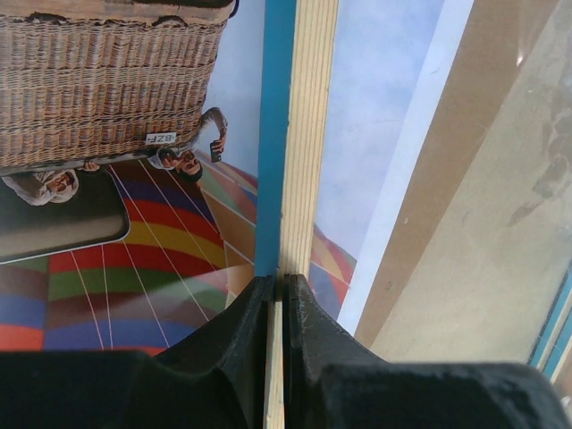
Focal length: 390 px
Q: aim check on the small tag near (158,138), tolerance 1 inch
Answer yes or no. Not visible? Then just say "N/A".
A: No
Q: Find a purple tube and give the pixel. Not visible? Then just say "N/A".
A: N/A
